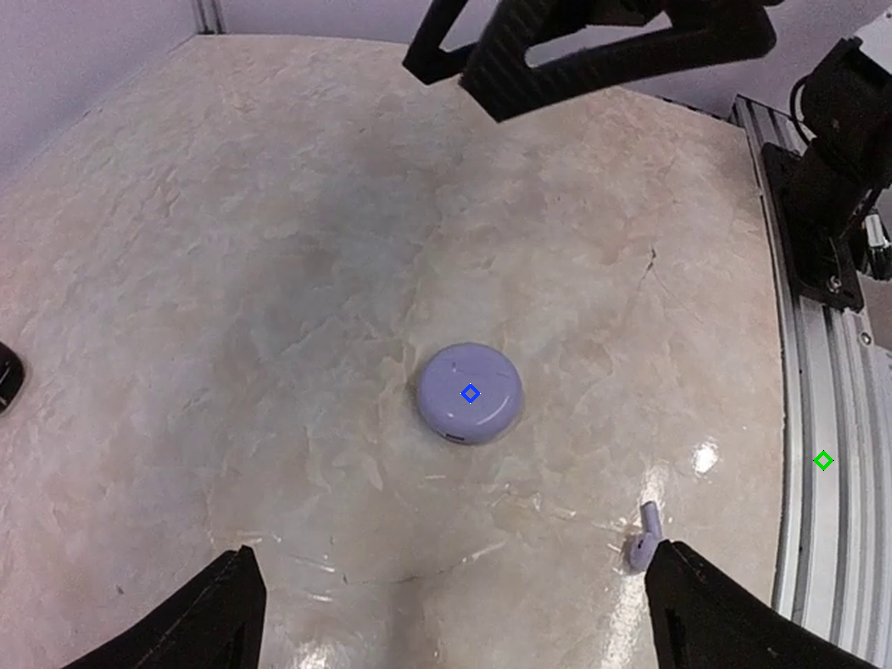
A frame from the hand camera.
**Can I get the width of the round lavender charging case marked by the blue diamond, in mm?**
~50 mm

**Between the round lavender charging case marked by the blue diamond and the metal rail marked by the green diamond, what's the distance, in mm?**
~211 mm

